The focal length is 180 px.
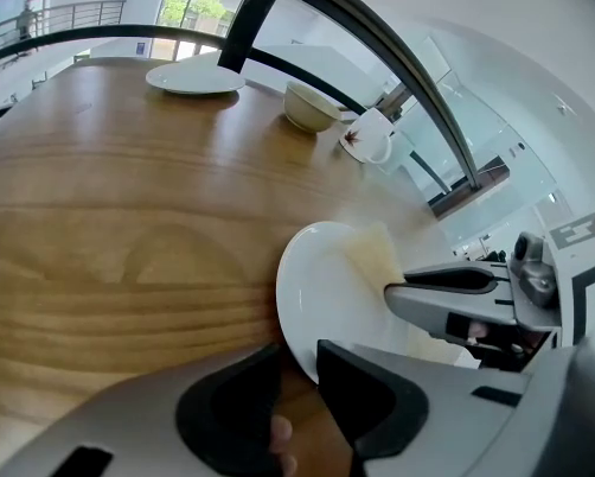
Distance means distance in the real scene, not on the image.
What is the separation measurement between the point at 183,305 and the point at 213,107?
24.9 centimetres

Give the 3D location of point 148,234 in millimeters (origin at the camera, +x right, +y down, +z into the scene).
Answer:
(-96, -5, 97)

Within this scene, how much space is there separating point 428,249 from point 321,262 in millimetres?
322

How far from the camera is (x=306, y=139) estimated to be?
0.911 feet

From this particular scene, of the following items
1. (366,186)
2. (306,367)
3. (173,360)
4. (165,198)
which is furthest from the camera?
(366,186)

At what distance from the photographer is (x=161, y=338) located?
0.240ft

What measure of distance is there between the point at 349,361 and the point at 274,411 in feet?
0.203

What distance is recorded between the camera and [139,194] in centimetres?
10.5

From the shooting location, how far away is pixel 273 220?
0.155 m

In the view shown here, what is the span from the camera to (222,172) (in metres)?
0.154

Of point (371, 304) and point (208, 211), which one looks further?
point (371, 304)

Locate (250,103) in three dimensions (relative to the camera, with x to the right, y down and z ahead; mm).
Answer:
(-74, -221, 256)

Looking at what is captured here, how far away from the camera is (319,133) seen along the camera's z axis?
1.063ft

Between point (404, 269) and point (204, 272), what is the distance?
0.830ft

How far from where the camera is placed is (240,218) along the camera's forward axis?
13.9 cm

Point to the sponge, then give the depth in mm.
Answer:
(371, 254), 158 mm

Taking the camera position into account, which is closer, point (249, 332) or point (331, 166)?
point (249, 332)

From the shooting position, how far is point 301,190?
0.198m
